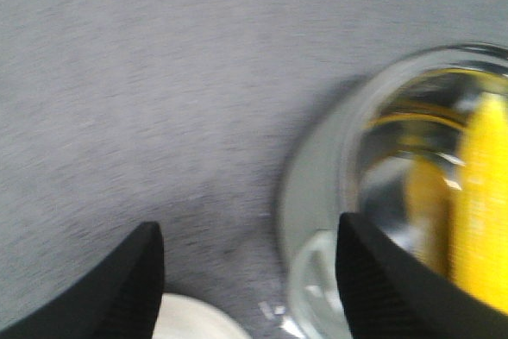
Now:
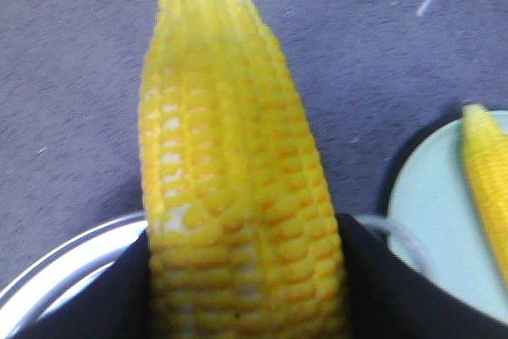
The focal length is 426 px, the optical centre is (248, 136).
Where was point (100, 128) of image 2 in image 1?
[341, 25]
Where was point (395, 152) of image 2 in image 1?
out of view
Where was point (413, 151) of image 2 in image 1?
out of view
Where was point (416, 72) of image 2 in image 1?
out of view
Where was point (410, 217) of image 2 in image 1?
out of view
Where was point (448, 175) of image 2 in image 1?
out of view
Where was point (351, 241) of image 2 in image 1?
on the gripper
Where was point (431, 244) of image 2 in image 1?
out of view
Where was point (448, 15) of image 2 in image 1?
out of view
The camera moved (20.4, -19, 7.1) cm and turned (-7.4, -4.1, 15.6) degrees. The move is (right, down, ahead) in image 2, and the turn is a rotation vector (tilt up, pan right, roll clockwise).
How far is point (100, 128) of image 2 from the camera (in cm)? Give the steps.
Match in image 1: (341, 25)
Lens distortion: small
Without the rotation = (341, 25) rotated by (7.4, 4.1, -15.6) degrees = (335, -65)
Disparity in x = 335 − 100 = 235 px
Pixels from centre = 335 − 248 = 87 px
Depth = (focal length × move right − pixels from centre × move ahead) ÷ disparity = (426 × 20.4 − 87 × 7.1) ÷ 235 = (8690.4 − 617.7) ÷ 235 = 8072.7 ÷ 235 = 34.4 cm
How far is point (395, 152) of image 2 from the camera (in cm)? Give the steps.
Match in image 1: out of view, so can't triangulate
Estimated depth ≈ 35.2 cm
